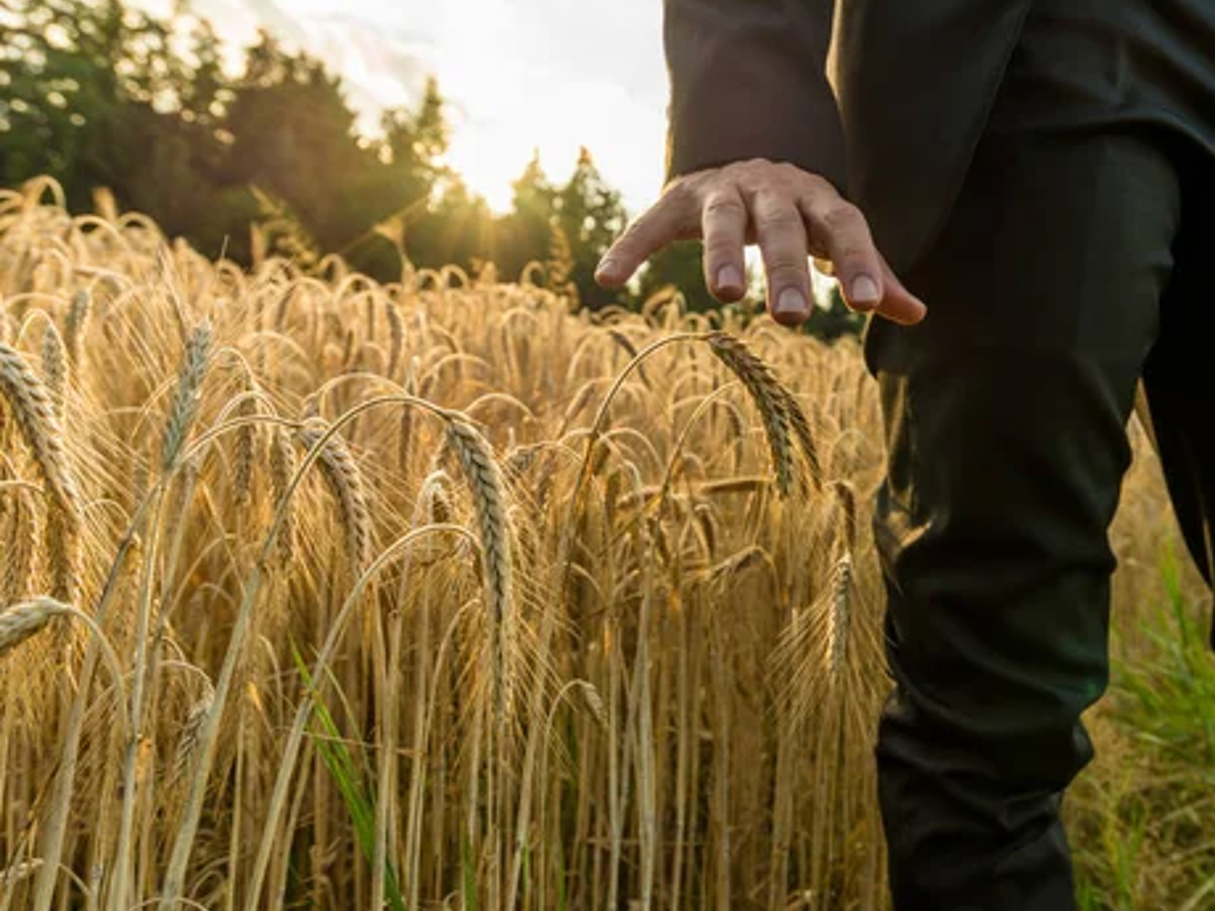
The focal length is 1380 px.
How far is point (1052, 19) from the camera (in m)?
0.671
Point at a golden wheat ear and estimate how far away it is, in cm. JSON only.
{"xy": [772, 415], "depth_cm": 70.7}
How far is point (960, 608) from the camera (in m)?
0.675
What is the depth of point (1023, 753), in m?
0.680
